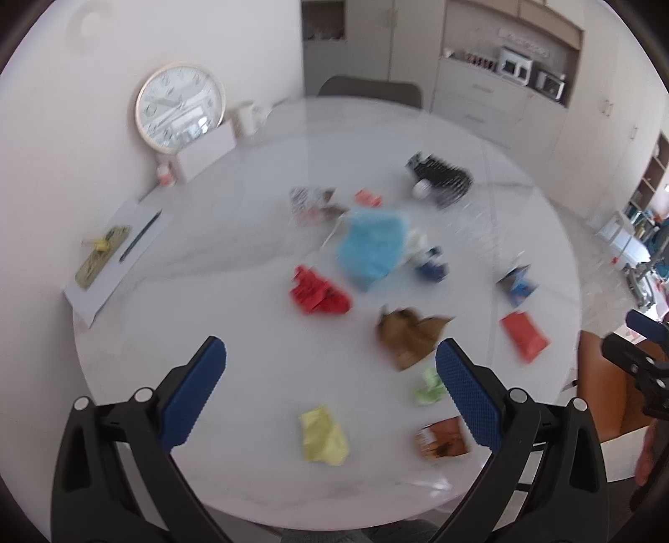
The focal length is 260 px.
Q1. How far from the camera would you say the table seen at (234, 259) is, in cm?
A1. About 38 centimetres.

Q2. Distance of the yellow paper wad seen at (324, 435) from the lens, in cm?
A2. About 22 centimetres.

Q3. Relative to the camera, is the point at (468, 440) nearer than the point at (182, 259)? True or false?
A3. True.

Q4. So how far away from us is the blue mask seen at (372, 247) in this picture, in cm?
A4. About 33 centimetres.

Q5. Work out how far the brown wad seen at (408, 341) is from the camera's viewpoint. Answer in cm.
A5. About 28 centimetres.

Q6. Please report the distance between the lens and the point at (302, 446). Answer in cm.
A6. About 23 centimetres.

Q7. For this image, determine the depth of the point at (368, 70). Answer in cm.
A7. About 165 centimetres.

